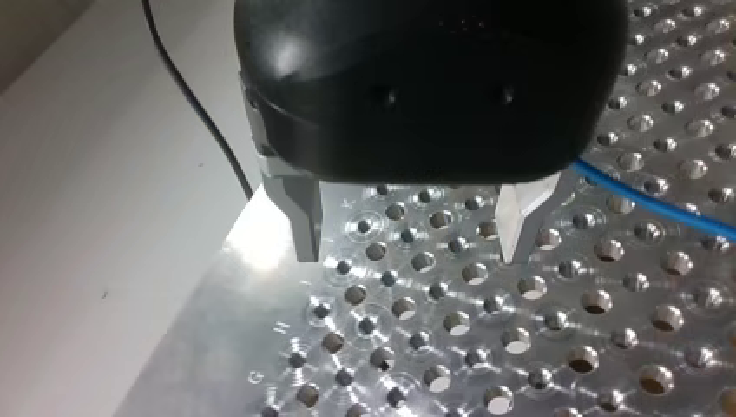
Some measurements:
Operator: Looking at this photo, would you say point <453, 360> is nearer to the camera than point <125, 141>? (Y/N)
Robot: Y
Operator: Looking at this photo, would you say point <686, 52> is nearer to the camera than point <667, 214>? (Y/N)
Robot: N
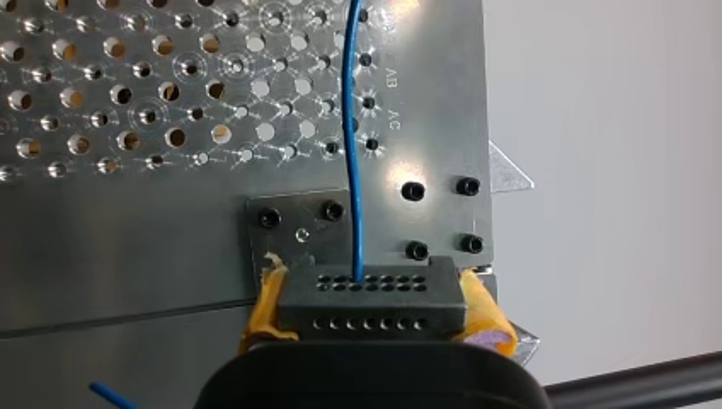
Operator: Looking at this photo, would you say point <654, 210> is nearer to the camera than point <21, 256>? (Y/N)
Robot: N
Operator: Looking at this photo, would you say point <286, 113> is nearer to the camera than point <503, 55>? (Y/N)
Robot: Y
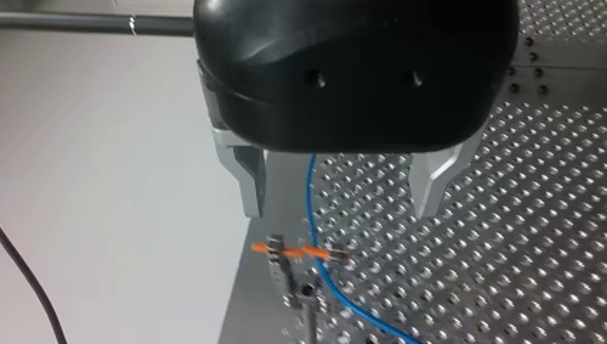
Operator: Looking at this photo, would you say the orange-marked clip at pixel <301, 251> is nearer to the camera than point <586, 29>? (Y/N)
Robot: Y
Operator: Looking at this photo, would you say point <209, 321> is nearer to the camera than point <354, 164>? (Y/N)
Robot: Y
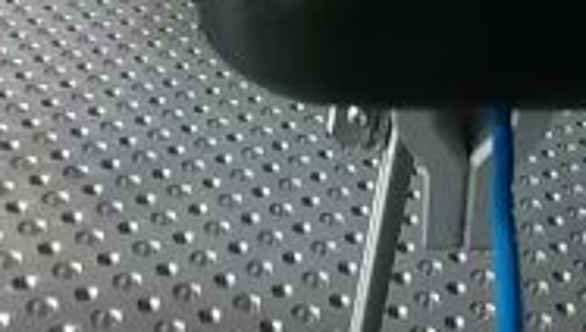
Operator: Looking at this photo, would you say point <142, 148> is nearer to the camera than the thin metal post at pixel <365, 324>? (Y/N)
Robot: N
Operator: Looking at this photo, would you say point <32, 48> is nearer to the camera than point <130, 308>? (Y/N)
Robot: N
